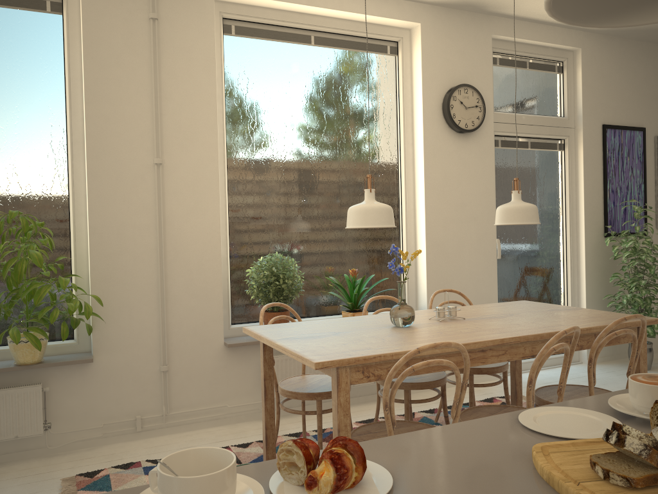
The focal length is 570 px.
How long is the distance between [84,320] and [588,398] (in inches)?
119

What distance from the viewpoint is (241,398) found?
3.68 m

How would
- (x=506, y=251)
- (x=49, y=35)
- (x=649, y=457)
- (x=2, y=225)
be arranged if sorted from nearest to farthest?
(x=649, y=457) < (x=2, y=225) < (x=49, y=35) < (x=506, y=251)

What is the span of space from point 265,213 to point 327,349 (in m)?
1.90

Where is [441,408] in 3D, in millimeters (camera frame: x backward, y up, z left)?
(-3517, -1019, -692)

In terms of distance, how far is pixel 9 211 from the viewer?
302 centimetres

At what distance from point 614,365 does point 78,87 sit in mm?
4703

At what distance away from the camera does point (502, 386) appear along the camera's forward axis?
14.3 feet

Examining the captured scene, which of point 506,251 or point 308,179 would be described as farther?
point 506,251

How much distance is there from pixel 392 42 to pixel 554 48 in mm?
1572

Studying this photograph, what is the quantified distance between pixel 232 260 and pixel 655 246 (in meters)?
3.43

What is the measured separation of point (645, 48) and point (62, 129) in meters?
5.03

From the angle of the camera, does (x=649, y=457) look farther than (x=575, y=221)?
No

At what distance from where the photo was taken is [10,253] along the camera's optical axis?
10.8ft

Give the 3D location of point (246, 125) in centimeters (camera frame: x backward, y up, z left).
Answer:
(-387, 79, 56)

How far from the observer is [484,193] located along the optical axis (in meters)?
4.50

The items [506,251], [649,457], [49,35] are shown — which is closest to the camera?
[649,457]

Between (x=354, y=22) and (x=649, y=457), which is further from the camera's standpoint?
(x=354, y=22)

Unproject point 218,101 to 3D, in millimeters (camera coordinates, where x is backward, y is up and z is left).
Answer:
(-3751, 926, 730)

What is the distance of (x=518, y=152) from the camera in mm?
4801

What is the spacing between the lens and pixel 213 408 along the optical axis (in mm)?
3604

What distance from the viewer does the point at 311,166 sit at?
4.07 meters

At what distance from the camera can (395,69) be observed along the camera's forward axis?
4360 mm
